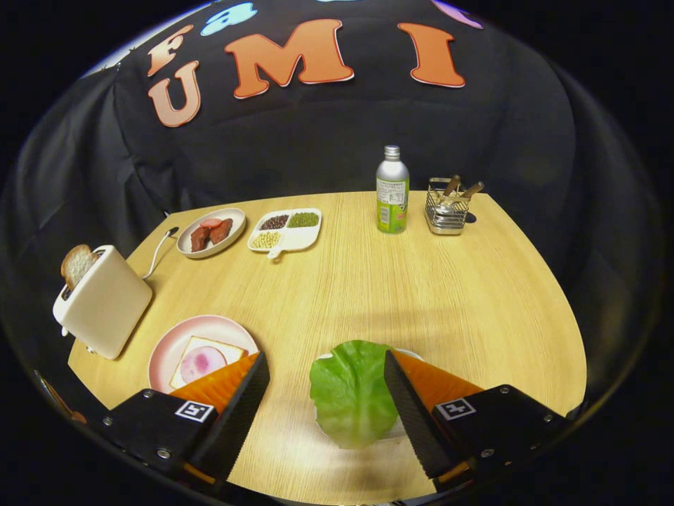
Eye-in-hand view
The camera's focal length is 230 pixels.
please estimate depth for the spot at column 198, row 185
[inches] Approximately 33 inches.
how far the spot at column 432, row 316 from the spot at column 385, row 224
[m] Approximately 0.23 metres.
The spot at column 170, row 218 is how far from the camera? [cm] Approximately 71 centimetres.
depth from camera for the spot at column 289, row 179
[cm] Approximately 74 centimetres.
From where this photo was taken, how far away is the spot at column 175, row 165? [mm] Approximately 780 millimetres.
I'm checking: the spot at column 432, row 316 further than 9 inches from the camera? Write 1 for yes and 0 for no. 1
